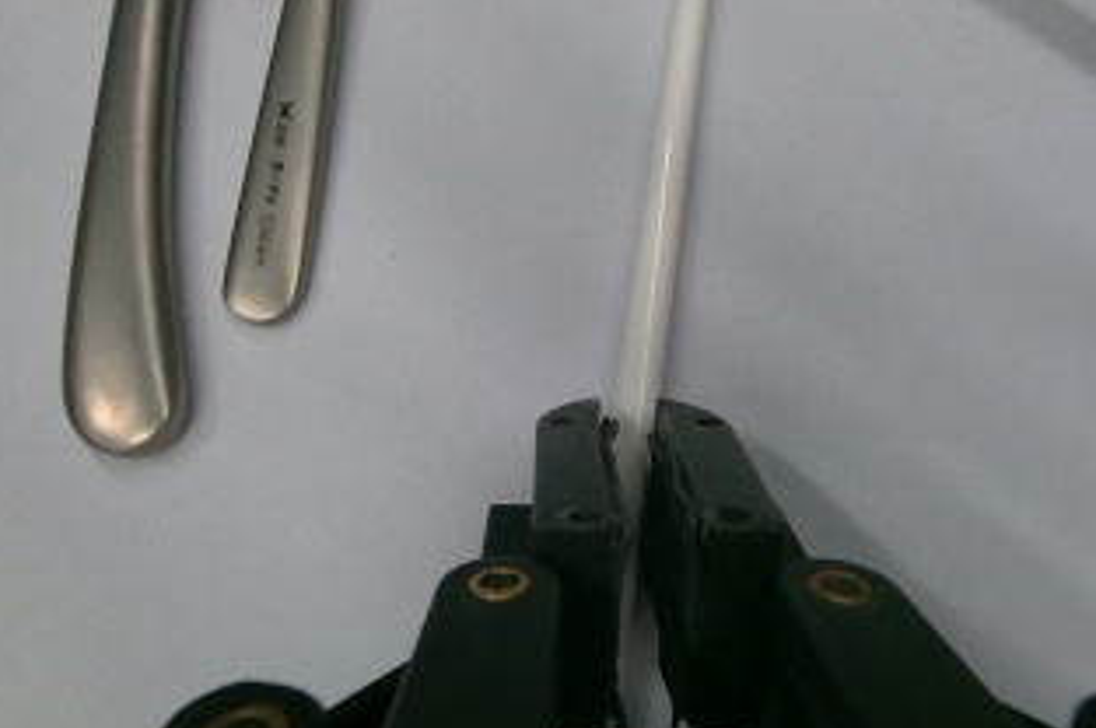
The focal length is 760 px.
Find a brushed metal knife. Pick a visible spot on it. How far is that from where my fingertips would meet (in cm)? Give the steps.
Where the fingertips would meet: at (609, 450), depth ≈ 11.2 cm
Brushed metal knife: at (274, 239), depth ≈ 12.5 cm
Forward = object depth − fingertip depth = 12.5 − 11.2 = 1.3 cm
Right of the fingertips ≈ -5.4 cm
Down from the fingertips ≈ -3.4 cm
Straight-line distance = √(forward² + right² + down²) = √(1.3² + (-5.4)² + (-3.4)²) = 6.5 cm
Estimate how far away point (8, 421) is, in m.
0.12
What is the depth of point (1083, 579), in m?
0.10
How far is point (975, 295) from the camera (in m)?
0.12
